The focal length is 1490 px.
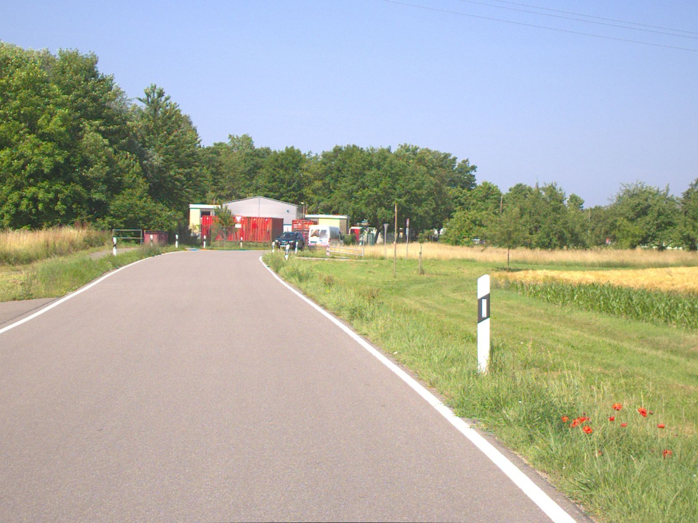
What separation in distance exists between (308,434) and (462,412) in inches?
78.6

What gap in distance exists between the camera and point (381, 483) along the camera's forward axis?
9.19 metres

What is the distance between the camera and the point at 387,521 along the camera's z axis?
26.4ft

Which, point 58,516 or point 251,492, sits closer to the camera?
point 58,516

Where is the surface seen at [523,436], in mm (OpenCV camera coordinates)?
(1282, 1273, 10996)

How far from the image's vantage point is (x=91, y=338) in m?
21.6

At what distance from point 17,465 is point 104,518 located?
205cm

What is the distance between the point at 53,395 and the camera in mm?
14185

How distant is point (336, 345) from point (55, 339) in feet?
13.3

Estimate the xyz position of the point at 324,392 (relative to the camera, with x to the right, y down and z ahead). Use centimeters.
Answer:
(-24, 127, 1466)

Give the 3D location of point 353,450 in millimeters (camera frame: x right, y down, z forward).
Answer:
(31, 1348, 10699)

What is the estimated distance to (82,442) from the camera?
35.9 ft

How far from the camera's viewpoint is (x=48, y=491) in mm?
8935

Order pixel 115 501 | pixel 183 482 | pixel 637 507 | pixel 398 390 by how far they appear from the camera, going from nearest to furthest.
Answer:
pixel 637 507
pixel 115 501
pixel 183 482
pixel 398 390

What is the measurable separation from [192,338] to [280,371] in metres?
5.22

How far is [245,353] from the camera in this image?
1936 centimetres

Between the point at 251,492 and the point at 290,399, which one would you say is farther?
the point at 290,399

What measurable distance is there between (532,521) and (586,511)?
46 cm

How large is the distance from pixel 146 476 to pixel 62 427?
8.06 feet

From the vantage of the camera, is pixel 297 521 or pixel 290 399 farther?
pixel 290 399

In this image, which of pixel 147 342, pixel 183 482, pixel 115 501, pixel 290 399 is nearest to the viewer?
pixel 115 501

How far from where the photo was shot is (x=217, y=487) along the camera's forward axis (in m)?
9.05

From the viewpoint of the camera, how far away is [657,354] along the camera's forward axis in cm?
2919
